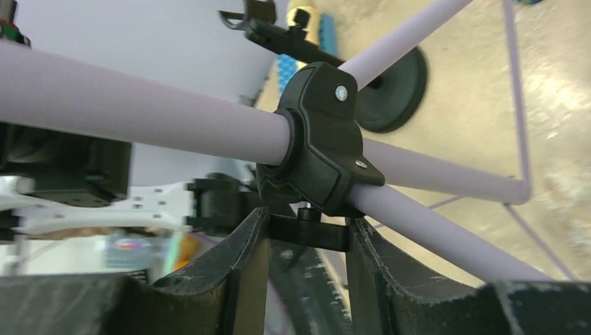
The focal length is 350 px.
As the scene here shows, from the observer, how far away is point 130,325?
4.0 cm

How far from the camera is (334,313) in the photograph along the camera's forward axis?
1.442ft

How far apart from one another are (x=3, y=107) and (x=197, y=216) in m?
0.406

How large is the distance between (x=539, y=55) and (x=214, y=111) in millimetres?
302

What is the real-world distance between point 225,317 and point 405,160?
0.366ft

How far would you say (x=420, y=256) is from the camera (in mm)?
349

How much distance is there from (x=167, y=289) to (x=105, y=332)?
31 millimetres

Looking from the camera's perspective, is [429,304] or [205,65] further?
[205,65]

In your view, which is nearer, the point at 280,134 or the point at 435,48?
the point at 280,134

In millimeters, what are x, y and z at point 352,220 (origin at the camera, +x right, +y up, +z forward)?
(21, -19, 123)

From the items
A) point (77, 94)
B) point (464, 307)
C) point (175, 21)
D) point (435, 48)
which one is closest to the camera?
point (464, 307)

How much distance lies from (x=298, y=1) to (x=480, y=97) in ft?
0.997

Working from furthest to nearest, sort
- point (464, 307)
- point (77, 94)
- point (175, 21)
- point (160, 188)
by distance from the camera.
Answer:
point (175, 21) > point (160, 188) > point (77, 94) > point (464, 307)

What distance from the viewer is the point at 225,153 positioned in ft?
0.366

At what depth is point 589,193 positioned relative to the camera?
0.791 ft

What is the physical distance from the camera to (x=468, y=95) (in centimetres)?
33.1

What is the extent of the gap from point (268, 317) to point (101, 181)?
0.389 meters

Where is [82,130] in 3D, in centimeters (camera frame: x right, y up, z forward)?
(-5.4, 0.9, 9.0)

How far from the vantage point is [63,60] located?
87 mm

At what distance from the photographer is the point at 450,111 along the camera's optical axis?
0.344 meters

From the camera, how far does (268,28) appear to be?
12.50 inches

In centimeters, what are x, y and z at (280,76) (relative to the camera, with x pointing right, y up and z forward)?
(-2.6, 15.5, 59.6)

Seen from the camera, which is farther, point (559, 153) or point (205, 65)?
point (205, 65)
